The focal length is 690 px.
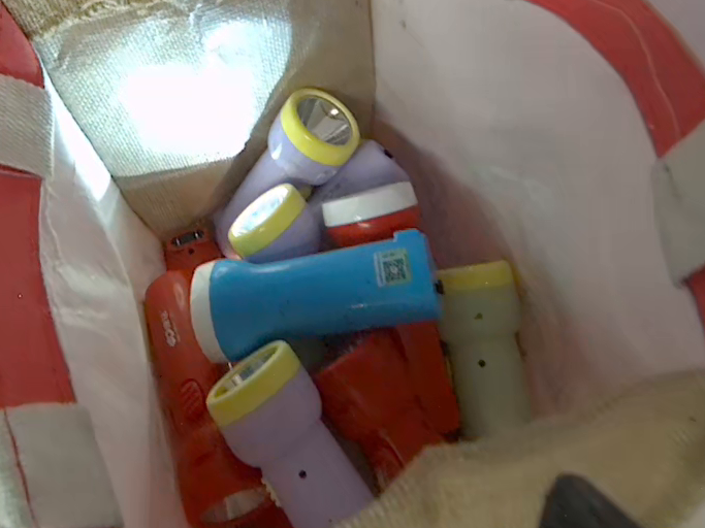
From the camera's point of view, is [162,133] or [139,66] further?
[162,133]

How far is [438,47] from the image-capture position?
0.326 metres

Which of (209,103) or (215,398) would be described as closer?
(215,398)

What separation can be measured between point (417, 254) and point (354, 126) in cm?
9.6

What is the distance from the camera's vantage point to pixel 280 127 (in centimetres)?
38.0

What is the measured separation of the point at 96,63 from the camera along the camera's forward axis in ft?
1.010

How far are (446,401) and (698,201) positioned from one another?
0.619 ft

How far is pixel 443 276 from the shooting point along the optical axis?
37.6 centimetres

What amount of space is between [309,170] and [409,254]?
0.259 ft

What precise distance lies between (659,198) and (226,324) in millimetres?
198

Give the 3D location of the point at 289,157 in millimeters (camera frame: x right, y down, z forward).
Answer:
(-36, -55, 379)

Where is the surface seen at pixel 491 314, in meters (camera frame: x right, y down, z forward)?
(0.064, 0.020, 0.375)

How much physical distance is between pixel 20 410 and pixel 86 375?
3.5 centimetres

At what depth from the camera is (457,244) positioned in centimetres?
41.5

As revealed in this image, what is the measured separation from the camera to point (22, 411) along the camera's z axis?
0.209 meters

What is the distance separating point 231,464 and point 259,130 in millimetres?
165

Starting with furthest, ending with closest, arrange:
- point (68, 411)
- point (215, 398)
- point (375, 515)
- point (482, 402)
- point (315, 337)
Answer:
point (482, 402) → point (315, 337) → point (215, 398) → point (68, 411) → point (375, 515)

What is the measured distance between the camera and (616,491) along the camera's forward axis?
207mm

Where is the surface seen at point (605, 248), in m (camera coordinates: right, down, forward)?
(0.082, -0.008, 0.264)

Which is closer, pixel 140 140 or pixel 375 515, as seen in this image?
pixel 375 515

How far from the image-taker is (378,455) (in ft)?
1.128

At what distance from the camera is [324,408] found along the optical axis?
13.46 inches

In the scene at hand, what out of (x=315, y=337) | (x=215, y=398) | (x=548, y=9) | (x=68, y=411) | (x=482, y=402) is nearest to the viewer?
(x=68, y=411)
